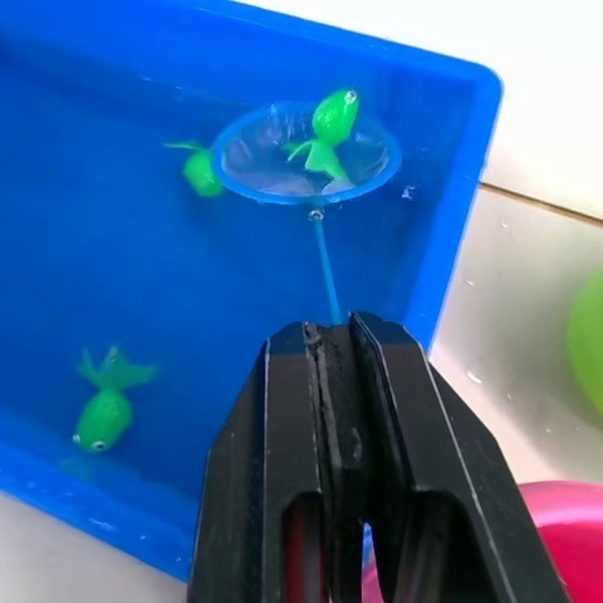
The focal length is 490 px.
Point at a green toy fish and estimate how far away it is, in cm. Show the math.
Location: (107, 415)
Opposite edges: (80, 445), (123, 354)
Size in the image = √((123 - 80)² + (445 - 354)²) = 101 px
True size ≈ 3.5 cm
Depth = focal length · true size / size in the image = 490 · 3.5 / 101 = 17.0 cm
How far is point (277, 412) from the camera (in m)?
0.06
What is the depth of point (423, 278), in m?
0.16
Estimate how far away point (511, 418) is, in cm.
19.8
